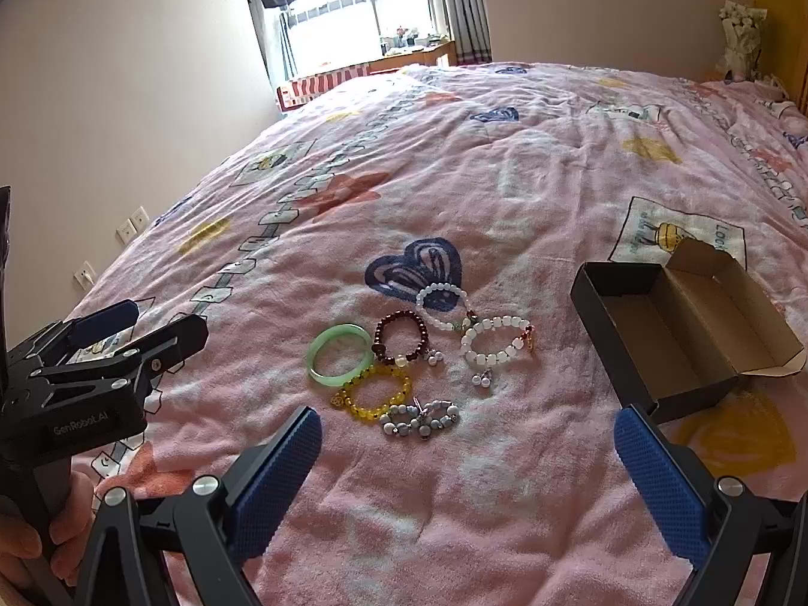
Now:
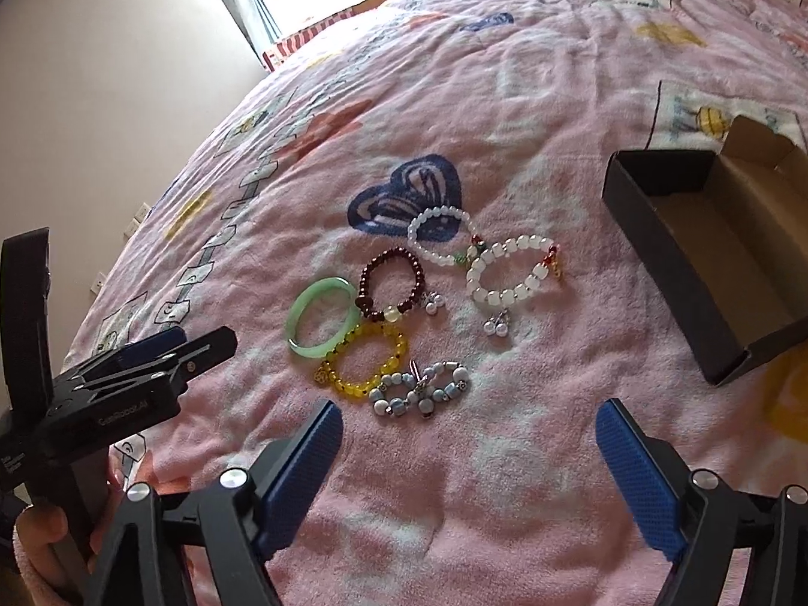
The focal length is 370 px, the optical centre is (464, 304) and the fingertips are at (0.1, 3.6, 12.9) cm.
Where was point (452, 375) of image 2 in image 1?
[446, 410]
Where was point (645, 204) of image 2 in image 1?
[599, 303]
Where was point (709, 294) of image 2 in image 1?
[634, 367]
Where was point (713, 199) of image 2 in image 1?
[655, 301]
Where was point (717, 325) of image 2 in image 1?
[640, 391]
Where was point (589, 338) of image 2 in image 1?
[549, 394]
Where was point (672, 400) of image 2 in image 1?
[606, 440]
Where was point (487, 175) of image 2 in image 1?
[483, 263]
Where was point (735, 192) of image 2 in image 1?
[671, 297]
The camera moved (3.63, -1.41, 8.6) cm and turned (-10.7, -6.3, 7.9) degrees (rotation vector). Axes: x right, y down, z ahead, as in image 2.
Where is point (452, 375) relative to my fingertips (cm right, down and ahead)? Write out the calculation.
In image 1: (446, 410)
Lens distortion: small
Corrected for the turn = (446, 410) rotated by (10.7, 6.3, -7.9) degrees = (496, 337)
Shift in x = 496 − 452 = 44 px
Pixels from centre = 496 − 464 = 32 px
Depth = (focal length × move right − pixels from centre × move ahead) ÷ shift = (370 × 3.63 − 32 × 8.6) ÷ 44 = (1343.1 − 275.2) ÷ 44 = 1067.9 ÷ 44 = 24.3 cm
Right of the camera = (x − centre x) × depth ÷ focal length = (452 − 464) × 24.3 ÷ 370 = -0.8 cm
Down from the camera = (y − centre y) × depth ÷ focal length = (375 − 304) × 24.3 ÷ 370 = 4.7 cm
Offset = (right, down, depth) − fingertips = (-0.8, 4.7, 24.3) − (0.1, 3.6, 12.9) = (-0.9, 1.1, 11.4) cm
Would the fingertips close on that exact spot? no
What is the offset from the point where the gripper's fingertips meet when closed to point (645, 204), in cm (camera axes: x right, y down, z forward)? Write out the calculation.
In image 1: (599, 303)
Lens distortion: too large to triangulate
Estimated depth ≈ 18.5 cm
Right of the camera ≈ 10.2 cm
Down from the camera ≈ -5.6 cm
Offset = (right, down, depth) − fingertips = (10.2, -5.6, 18.5) − (0.1, 3.6, 12.9) = (10.1, -9.2, 5.6) cm
Would the fingertips close on that exact spot? no
